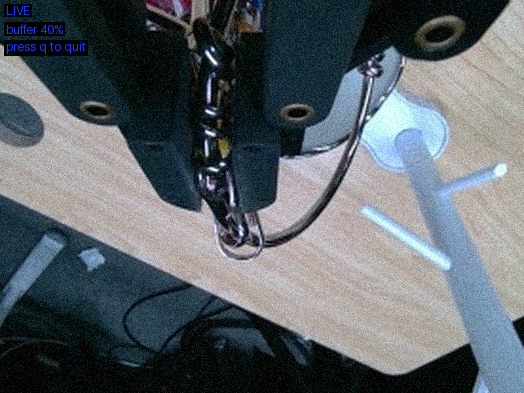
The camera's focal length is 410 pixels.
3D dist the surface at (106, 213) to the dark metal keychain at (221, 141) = 0.32 metres.
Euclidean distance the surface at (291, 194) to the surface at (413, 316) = 0.23 metres.
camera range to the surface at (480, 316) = 0.19 metres.
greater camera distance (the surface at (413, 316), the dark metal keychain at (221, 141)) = The surface at (413, 316).
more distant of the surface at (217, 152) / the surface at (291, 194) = The surface at (291, 194).
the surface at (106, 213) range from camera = 0.38 metres.
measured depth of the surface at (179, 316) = 1.60 metres.
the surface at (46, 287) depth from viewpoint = 1.50 metres.
